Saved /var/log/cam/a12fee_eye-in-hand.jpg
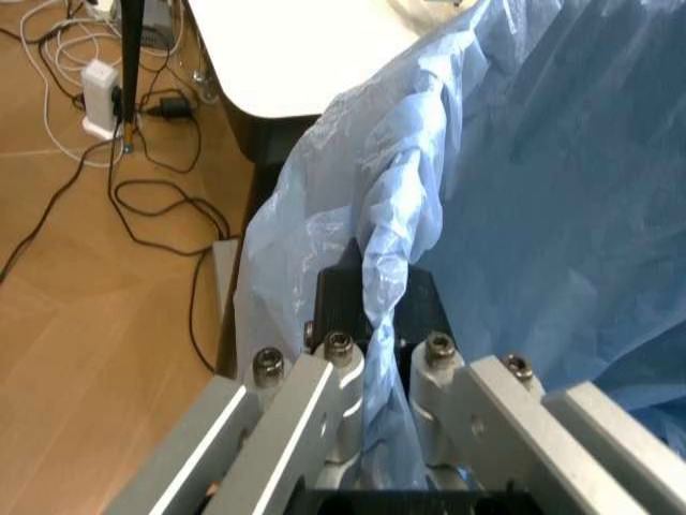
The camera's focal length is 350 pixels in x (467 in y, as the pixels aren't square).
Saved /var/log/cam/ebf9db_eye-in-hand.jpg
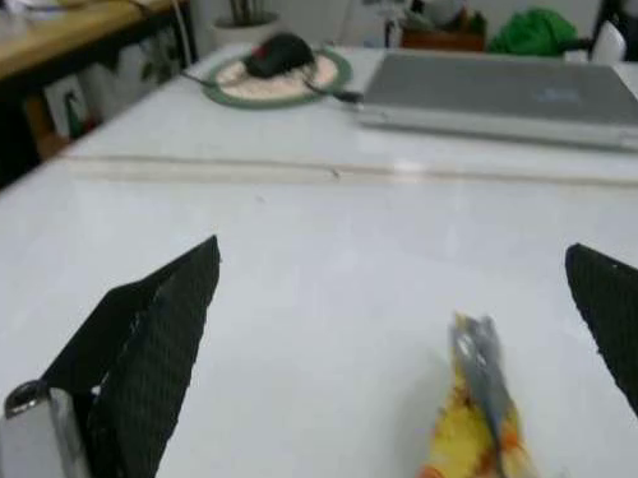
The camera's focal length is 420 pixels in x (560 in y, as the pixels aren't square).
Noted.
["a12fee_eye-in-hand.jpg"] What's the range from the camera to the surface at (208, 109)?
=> Somewhere near 133.1 centimeters.
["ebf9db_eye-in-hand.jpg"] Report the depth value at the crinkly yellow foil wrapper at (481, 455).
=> The crinkly yellow foil wrapper at (481, 455) sits about 17.4 centimeters away.
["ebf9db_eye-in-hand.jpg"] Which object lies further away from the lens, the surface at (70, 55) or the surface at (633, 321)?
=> The surface at (70, 55) lies farther out.
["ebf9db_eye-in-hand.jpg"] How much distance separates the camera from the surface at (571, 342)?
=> That's 25.4 centimeters.
